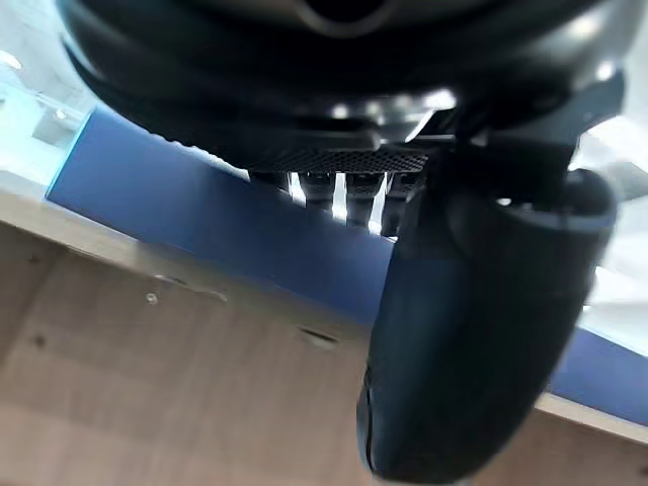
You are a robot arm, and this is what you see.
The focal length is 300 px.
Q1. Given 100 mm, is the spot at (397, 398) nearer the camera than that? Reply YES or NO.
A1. YES

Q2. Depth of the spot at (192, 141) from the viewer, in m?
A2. Around 0.061 m

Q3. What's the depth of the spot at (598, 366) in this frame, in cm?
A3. Around 18.1 cm

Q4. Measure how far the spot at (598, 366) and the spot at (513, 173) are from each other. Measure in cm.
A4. Around 19.7 cm

